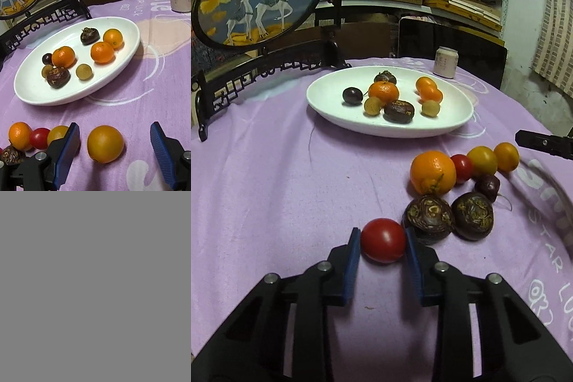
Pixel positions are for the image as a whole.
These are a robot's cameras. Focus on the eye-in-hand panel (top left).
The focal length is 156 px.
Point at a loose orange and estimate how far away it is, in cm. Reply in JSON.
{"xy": [105, 143], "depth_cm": 13.3}
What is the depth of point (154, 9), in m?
0.390
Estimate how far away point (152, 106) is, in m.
0.179
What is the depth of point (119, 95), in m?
0.209
